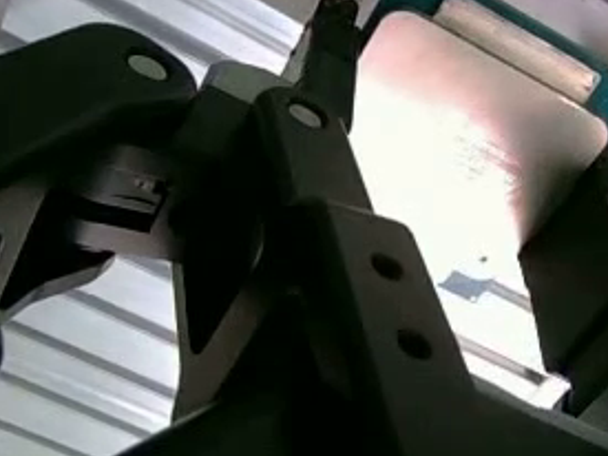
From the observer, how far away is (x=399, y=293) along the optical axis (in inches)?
3.25

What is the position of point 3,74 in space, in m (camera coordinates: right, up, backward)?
(-0.031, 0.016, -0.095)

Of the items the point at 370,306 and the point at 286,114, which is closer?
the point at 370,306

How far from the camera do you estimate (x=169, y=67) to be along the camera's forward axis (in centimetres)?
11.1

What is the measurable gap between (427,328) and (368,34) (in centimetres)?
6.7

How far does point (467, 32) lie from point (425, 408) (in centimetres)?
7.6

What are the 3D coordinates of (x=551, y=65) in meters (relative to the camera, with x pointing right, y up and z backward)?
(0.039, 0.025, -0.133)

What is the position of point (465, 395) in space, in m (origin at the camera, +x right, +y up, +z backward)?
(0.014, -0.014, -0.075)

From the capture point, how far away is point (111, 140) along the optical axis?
100 millimetres

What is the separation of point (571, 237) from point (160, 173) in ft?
0.236

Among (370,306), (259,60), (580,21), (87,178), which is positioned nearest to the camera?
(370,306)

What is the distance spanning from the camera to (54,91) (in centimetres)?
9.6

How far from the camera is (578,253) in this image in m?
0.142

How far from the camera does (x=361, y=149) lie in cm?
14.3

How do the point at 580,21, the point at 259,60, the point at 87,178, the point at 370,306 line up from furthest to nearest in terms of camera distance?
the point at 259,60
the point at 580,21
the point at 87,178
the point at 370,306

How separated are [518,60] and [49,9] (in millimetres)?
292

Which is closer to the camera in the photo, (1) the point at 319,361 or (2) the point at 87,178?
(1) the point at 319,361

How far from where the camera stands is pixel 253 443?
0.073m

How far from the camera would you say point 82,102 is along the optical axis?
0.315ft

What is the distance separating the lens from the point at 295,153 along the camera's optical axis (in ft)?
0.330

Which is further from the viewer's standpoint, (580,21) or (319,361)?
(580,21)

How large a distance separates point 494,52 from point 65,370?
41.9 centimetres

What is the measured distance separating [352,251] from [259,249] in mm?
20
